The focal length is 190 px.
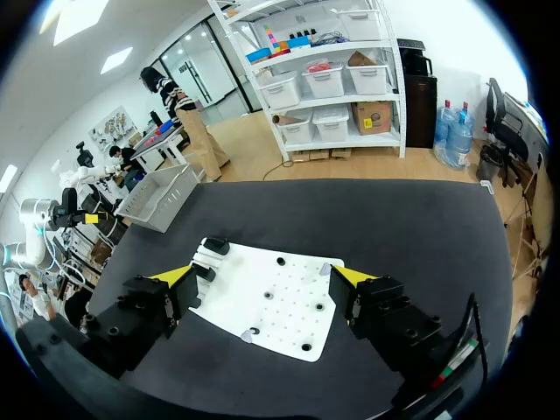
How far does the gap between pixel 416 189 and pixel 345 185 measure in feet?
0.51

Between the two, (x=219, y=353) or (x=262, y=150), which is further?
(x=262, y=150)

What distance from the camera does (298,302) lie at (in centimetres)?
23.7

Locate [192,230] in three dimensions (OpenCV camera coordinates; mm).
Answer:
(-198, 68, 444)

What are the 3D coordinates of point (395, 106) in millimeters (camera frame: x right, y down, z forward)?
(1089, -847, 1160)

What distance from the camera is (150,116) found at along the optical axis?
3.57 metres

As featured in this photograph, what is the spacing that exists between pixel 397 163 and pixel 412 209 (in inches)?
52.93

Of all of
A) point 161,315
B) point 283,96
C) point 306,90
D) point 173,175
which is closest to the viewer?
point 161,315

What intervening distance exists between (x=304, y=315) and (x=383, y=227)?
0.19 metres

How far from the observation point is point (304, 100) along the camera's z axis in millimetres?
1277

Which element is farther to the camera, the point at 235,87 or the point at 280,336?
the point at 235,87

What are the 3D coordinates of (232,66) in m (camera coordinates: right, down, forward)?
(-0.681, -2.541, 2.690)

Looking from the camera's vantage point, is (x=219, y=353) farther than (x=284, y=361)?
Yes

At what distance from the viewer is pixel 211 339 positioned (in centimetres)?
23.8

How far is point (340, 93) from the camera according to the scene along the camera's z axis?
1108mm

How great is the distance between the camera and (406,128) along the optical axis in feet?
3.87

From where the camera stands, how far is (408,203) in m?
0.27

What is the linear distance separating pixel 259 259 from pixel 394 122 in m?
1.77

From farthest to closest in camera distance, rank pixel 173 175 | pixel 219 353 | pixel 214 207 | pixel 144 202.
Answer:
pixel 144 202 > pixel 173 175 > pixel 214 207 > pixel 219 353

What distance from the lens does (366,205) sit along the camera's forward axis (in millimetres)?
305

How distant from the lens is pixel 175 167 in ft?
1.97

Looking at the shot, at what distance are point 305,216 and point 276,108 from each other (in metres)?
1.29

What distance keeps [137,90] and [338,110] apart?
15.357 feet
